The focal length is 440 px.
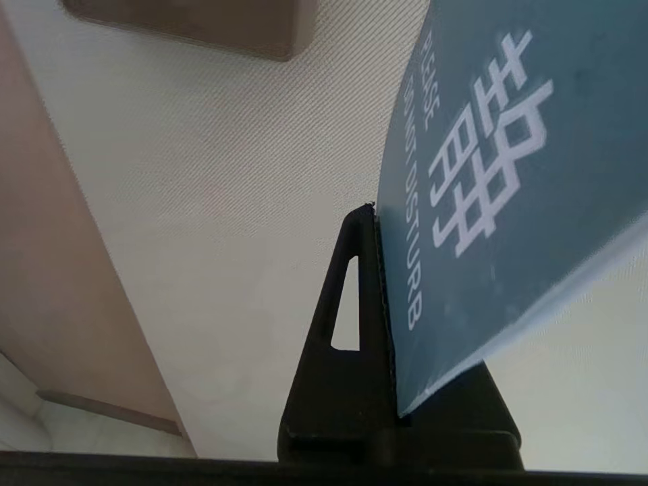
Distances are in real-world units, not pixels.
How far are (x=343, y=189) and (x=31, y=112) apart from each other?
8.59 inches

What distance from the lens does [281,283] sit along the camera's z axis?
0.31m

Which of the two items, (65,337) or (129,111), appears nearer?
(129,111)

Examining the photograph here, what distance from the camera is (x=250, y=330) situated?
37.8cm

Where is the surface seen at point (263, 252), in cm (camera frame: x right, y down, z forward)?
(-4.0, 0.6, 28.7)

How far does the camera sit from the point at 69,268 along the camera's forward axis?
1.478 feet

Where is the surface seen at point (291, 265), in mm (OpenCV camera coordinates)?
(-22, 15, 292)

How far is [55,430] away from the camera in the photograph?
84.4cm

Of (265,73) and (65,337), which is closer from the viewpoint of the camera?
(265,73)

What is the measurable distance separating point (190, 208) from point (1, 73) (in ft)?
0.47

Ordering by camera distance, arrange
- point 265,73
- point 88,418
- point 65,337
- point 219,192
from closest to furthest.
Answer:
1. point 265,73
2. point 219,192
3. point 65,337
4. point 88,418

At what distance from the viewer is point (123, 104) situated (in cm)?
22.1

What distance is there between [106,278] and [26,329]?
254 mm

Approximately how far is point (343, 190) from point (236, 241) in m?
0.09

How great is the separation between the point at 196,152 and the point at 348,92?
0.302ft

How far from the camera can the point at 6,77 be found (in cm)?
26.9

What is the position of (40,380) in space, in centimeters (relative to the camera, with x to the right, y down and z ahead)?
(-52.6, 25.4, 80.7)

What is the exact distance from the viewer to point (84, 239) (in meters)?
0.40

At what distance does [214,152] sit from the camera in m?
0.23

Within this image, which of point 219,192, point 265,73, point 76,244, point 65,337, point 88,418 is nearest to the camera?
point 265,73

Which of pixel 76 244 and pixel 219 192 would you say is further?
pixel 76 244

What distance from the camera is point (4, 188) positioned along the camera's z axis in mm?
360

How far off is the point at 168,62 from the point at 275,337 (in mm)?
248
